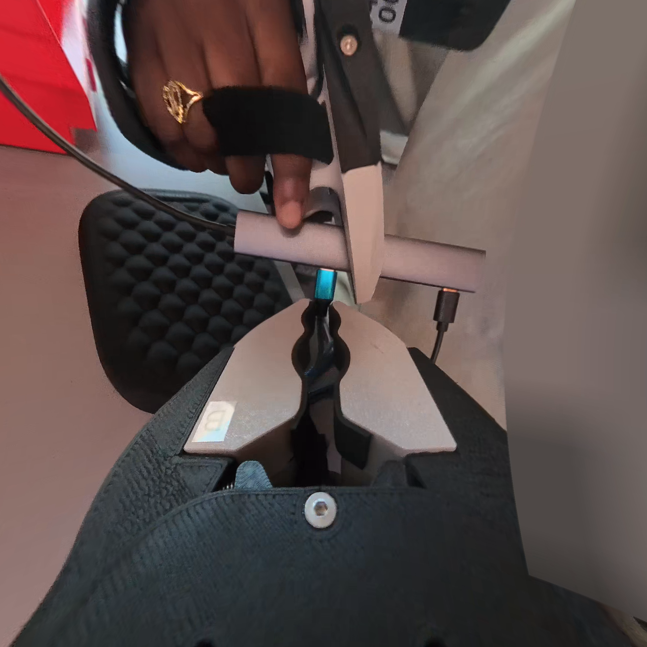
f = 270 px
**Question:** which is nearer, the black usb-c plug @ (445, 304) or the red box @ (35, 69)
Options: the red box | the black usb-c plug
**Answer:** the black usb-c plug

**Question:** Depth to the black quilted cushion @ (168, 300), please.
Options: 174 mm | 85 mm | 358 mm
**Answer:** 174 mm

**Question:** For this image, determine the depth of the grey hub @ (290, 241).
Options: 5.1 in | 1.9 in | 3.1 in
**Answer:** 5.1 in

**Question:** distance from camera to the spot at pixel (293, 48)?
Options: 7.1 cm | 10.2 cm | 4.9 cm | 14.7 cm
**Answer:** 10.2 cm

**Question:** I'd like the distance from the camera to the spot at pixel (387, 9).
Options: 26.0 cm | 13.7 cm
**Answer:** 13.7 cm

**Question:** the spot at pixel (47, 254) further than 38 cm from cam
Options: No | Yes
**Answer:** No

